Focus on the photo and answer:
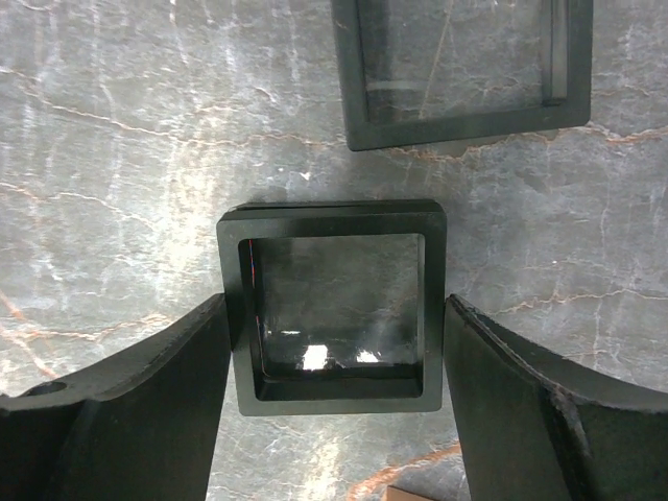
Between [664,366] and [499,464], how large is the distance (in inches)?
4.35

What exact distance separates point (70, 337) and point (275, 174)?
10.8cm

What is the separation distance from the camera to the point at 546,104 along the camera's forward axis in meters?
0.134

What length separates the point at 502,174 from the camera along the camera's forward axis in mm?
149

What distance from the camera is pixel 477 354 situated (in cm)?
11.0

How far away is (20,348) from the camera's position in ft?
0.609

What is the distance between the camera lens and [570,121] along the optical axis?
0.125 m

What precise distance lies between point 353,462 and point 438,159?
127mm

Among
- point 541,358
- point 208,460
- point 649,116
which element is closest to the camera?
point 541,358

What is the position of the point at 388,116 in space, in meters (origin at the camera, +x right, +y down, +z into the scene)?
(0.018, -0.044, 0.148)

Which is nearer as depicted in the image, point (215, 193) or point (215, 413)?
point (215, 413)

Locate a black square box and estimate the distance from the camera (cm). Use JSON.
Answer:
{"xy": [332, 308], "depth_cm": 16.0}

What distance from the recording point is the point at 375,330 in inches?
6.35

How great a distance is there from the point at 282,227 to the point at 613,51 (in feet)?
0.378

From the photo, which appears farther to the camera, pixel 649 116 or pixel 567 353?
pixel 567 353

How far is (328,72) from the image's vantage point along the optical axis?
145 mm

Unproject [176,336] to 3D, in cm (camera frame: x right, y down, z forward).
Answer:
(-3.6, 2.0, 10.5)

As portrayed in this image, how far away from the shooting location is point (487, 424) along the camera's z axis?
0.335 feet
